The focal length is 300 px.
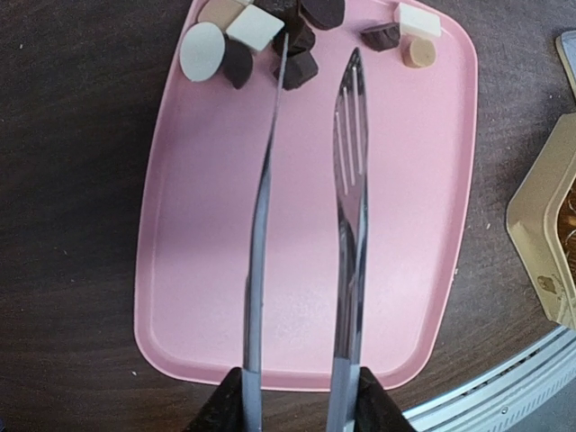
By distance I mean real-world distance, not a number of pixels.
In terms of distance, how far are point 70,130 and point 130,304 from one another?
0.422 feet

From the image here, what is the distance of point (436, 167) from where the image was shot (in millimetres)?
208

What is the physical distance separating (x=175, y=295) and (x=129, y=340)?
0.054m

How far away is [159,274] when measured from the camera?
182mm

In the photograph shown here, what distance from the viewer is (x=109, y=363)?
0.183 meters

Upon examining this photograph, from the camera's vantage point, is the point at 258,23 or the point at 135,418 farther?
the point at 135,418

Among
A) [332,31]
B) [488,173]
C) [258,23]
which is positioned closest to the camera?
[258,23]

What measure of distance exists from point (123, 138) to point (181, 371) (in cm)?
16.2

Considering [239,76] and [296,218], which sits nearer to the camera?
[239,76]

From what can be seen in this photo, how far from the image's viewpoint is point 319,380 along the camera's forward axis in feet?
0.671

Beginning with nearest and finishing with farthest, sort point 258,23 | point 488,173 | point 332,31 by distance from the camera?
point 258,23
point 332,31
point 488,173

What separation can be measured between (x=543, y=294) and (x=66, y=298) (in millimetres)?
431

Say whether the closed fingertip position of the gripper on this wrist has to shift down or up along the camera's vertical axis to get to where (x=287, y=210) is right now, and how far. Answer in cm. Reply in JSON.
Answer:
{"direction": "up", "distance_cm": 6.2}

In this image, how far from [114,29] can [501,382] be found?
1.604 ft

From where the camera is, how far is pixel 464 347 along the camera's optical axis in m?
0.236

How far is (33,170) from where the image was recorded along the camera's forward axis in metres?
0.160

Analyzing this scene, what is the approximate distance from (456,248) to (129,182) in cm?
23.5

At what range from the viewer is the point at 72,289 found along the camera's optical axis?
174 mm

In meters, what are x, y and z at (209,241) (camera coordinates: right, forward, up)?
(-0.055, 0.186, -0.011)

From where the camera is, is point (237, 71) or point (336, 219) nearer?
point (237, 71)

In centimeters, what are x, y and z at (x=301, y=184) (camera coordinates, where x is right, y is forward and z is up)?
(0.3, 19.3, 2.5)

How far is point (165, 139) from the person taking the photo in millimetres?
170

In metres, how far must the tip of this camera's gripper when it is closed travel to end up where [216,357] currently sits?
0.123

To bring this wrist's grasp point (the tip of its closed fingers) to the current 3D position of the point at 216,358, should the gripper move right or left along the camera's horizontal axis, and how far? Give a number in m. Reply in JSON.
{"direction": "left", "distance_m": 0.057}

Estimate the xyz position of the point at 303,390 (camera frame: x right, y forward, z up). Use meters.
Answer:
(0.006, 0.195, -0.118)

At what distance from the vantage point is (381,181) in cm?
20.2

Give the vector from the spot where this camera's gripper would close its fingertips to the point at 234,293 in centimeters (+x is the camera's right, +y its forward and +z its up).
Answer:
(-4.1, 9.9, 0.8)
